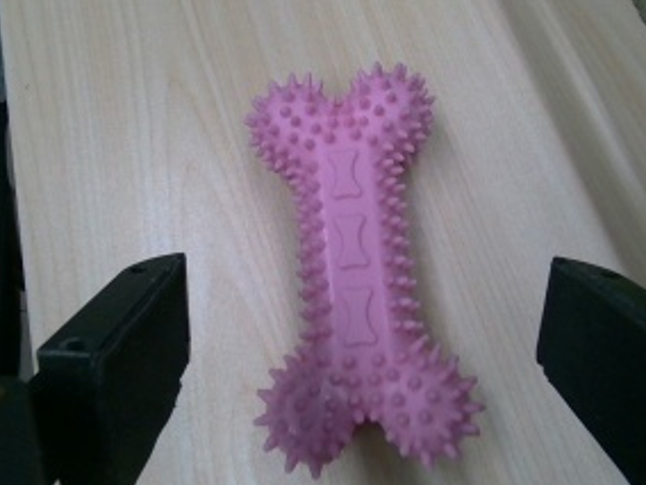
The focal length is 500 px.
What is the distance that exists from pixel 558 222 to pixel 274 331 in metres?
0.098

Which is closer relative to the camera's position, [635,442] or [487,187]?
[635,442]

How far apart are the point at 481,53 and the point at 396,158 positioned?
63mm

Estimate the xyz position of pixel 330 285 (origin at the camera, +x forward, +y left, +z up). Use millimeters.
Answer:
(134, -2, -12)

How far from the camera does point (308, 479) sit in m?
0.145

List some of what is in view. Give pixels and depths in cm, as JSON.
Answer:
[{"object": "toy", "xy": [353, 260], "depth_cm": 13.5}]

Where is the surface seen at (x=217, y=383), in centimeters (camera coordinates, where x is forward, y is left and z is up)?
(15.6, 3.4, -4.5)

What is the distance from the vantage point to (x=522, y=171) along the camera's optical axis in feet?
0.544

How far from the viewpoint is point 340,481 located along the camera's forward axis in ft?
0.474

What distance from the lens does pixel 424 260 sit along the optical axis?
6.33 inches

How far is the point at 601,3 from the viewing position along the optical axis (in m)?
0.181

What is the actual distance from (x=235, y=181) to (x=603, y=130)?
0.417ft

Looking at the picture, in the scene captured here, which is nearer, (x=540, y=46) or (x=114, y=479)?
(x=114, y=479)

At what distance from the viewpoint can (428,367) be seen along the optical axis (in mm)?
124

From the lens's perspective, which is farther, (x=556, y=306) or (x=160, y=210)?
(x=160, y=210)

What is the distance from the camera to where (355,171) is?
145 mm

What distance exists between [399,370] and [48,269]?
5.08 inches

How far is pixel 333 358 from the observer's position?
0.128 m
